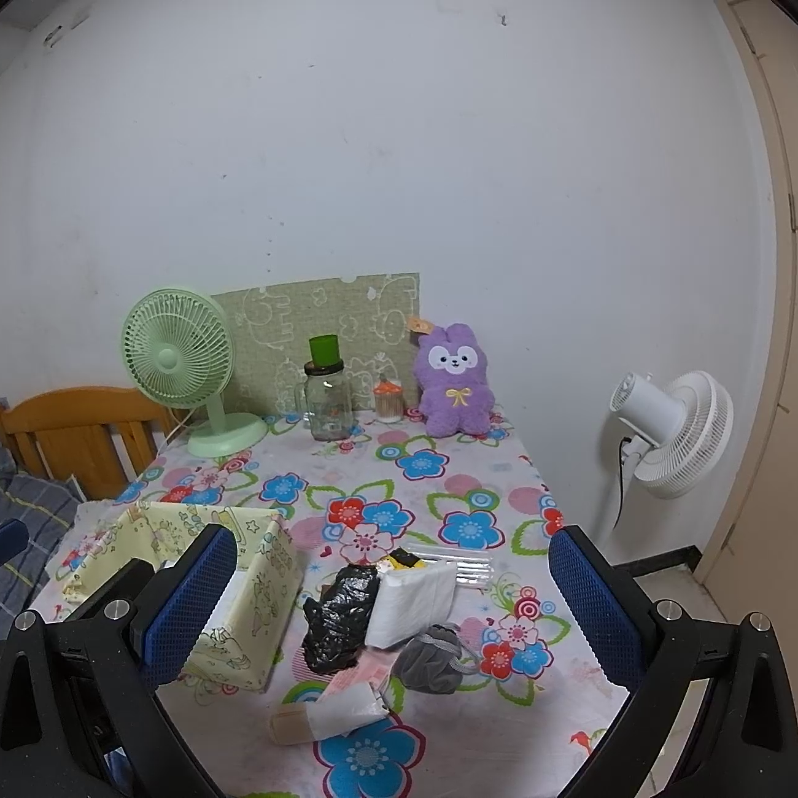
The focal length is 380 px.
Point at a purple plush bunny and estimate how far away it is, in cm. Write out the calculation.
Location: (457, 384)
Edge pixels: (418, 387), (487, 376)
Span in pixels = √((487 - 418)² + (387 - 376)²) = 70 px
True span ≈ 13.0 cm
Distance = focal length · true span / span in pixels = 380 · 13.0 / 70 = 70.6 cm
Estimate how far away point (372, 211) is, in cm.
65.6
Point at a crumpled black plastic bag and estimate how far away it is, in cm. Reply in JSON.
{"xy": [340, 620], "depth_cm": 27.9}
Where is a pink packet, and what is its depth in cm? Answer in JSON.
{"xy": [361, 673], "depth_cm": 27.2}
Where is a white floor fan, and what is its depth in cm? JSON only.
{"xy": [671, 430], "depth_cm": 61.3}
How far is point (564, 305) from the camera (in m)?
0.722
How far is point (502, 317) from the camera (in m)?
0.739
